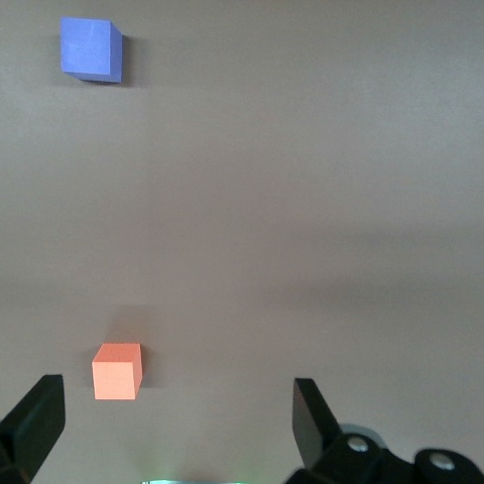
<question>A scanner reads this picture one horizontal line at a time, beginning with the bottom line. Which of the blue block at x=90, y=40 or the orange block at x=117, y=367 does it reach first?</question>
<answer>the orange block</answer>
<question>Using the usual image convention with the origin at the top-left corner, which has a smaller row index: the orange block at x=117, y=367 or the blue block at x=90, y=40?</question>
<answer>the blue block</answer>
<question>Swinging the camera right or left would put the orange block at x=117, y=367 closer to the centre of view. Which is it?</question>
<answer>left</answer>
